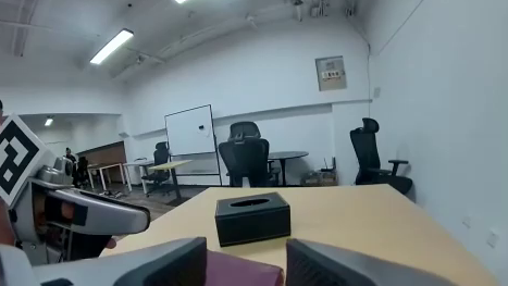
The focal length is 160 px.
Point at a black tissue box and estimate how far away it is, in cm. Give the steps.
Position in the image: (252, 216)
Edge pixels: (215, 224), (290, 214)
Size in the image = √((290 - 215)² + (224 - 214)²) = 76 px
Actual size ≈ 20.0 cm
Distance from the camera = focal length · actual size / size in the image = 160 · 20.0 / 76 = 42.1 cm
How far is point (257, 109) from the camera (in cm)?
275.6
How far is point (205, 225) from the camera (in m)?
0.536
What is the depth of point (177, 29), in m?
2.483
